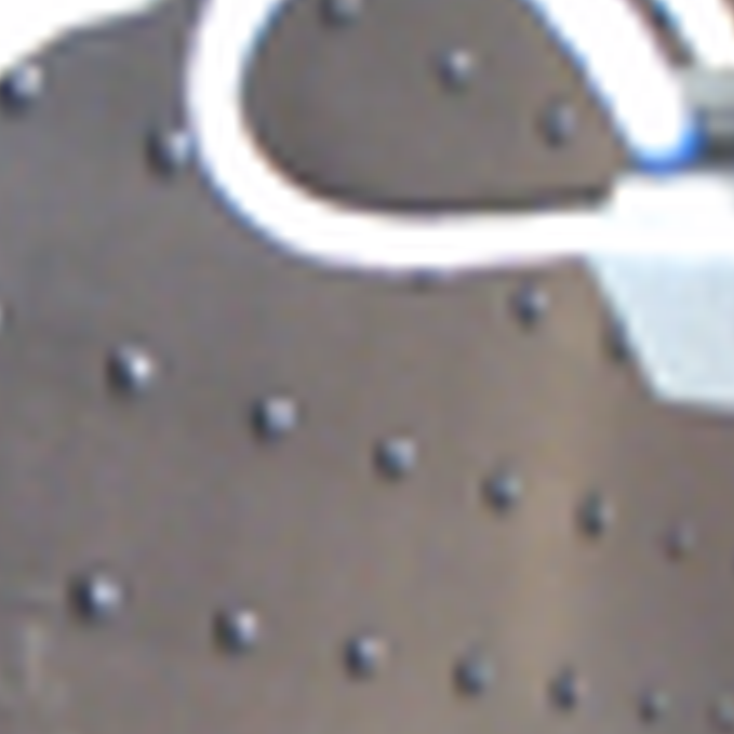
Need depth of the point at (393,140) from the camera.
Roughly 0.220 meters.
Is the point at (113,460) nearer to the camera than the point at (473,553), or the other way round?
The point at (113,460).
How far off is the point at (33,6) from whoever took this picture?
Roughly 0.178 meters.
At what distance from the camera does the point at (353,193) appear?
Roughly 0.216 meters.
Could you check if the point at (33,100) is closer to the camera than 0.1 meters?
No.
